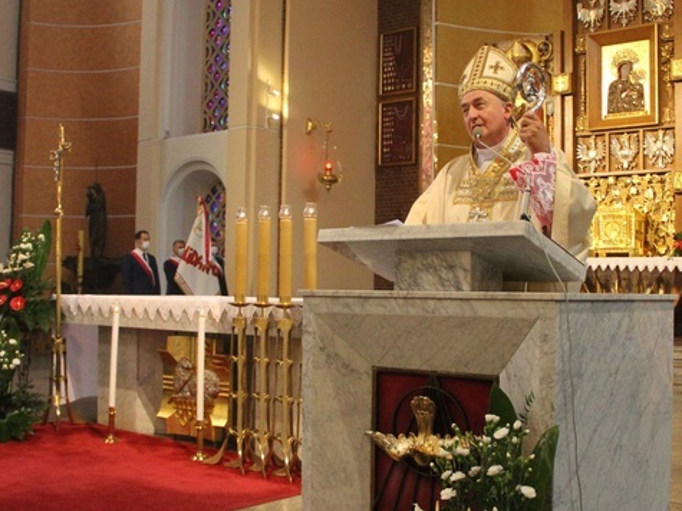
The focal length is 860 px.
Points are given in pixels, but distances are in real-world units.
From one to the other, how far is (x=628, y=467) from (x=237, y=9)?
963 cm

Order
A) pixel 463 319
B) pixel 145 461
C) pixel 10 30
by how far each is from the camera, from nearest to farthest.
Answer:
pixel 463 319, pixel 145 461, pixel 10 30

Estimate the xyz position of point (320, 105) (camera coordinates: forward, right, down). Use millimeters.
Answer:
(11966, -271, -2052)

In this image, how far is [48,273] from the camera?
12.6 metres

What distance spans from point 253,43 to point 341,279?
3.30 metres

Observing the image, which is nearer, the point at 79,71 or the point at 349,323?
the point at 349,323

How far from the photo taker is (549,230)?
2896mm

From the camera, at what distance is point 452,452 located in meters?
2.15

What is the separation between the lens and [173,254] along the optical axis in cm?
1184

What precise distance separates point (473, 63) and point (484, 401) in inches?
52.2

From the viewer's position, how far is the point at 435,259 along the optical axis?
2644 mm

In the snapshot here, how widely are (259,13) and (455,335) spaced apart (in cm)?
928

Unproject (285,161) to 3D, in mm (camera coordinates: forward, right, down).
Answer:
(11312, -722, -1217)

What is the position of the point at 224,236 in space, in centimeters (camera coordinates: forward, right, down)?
(1127, -150, -25)

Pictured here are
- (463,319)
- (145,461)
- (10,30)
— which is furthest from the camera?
(10,30)

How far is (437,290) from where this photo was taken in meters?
2.59

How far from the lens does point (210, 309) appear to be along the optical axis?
521cm

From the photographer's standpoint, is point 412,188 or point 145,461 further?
point 412,188

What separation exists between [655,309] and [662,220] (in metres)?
8.75

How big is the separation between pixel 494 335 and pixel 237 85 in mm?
9223

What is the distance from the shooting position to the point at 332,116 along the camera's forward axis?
12.1 m

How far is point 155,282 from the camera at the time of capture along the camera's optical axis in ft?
31.8

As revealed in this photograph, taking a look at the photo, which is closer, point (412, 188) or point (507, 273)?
point (507, 273)
